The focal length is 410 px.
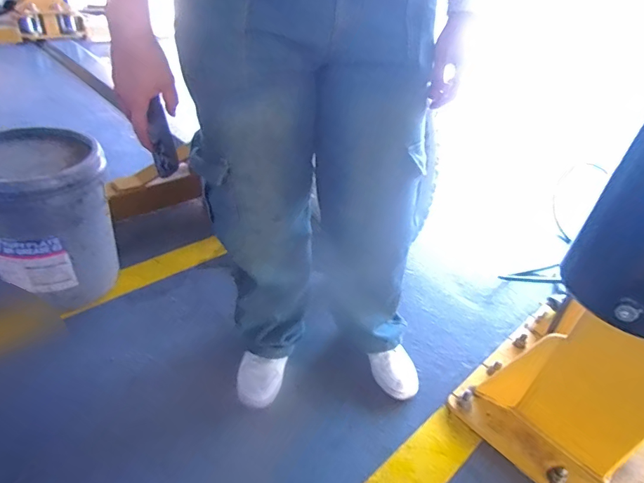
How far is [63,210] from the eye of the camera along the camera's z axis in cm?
87.9

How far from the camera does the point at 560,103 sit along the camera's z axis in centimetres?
123.2

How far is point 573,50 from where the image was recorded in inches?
46.20

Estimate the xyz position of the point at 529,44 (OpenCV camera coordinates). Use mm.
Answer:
(598, -570, 1215)

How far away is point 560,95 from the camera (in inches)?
48.35

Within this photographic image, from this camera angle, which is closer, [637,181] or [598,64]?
[637,181]

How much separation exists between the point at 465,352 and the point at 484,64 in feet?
2.807

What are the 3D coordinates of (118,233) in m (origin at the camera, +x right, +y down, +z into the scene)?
(-0.666, -0.026, 1.336)

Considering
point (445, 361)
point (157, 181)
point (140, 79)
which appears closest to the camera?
point (140, 79)

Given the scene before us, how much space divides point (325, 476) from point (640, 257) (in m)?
0.678

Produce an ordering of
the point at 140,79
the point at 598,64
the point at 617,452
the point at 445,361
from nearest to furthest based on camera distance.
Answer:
the point at 140,79 → the point at 617,452 → the point at 445,361 → the point at 598,64

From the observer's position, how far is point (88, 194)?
935 mm

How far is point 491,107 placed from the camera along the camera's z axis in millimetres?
1317

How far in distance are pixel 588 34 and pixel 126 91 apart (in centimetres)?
120.8

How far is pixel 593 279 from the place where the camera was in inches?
20.75

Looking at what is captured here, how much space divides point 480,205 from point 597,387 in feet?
2.439

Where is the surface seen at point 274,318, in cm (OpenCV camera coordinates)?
(-10.7, 17.1, 91.7)

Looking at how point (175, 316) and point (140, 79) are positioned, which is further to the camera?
point (175, 316)

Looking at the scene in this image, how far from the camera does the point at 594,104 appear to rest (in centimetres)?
119.1

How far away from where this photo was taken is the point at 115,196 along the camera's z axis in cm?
131.6

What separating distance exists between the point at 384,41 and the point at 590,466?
895 millimetres

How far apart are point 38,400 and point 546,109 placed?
58.29 inches
